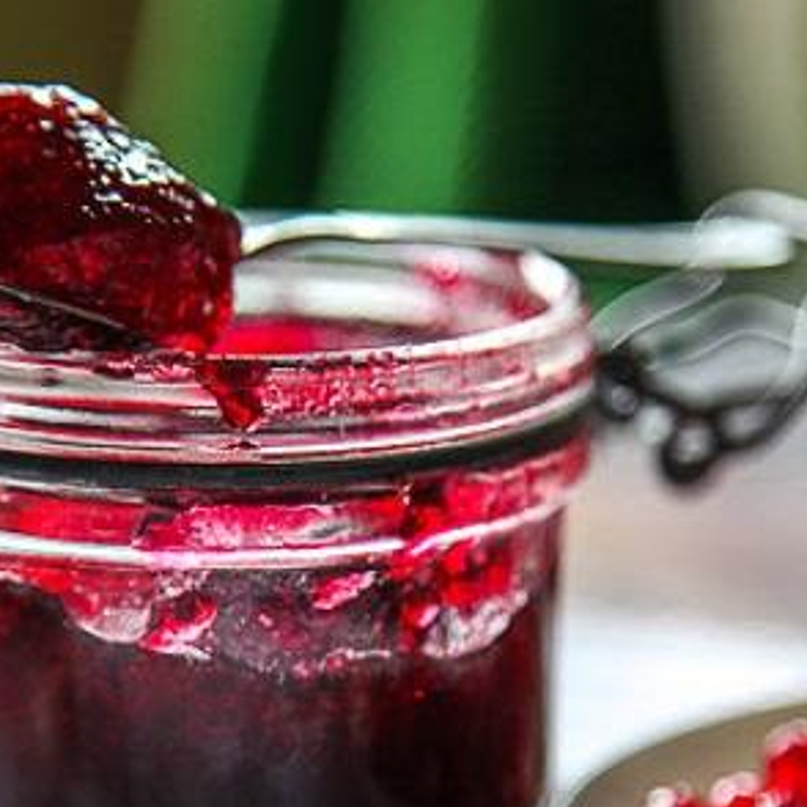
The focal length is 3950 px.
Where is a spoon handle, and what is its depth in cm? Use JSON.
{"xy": [547, 240], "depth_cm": 55.3}
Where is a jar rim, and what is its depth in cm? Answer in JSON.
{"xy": [300, 399], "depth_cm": 44.5}
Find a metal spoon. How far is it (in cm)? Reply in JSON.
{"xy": [86, 328], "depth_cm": 44.6}
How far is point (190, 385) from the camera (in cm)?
44.2
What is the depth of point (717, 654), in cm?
62.6
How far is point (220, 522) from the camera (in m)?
0.447
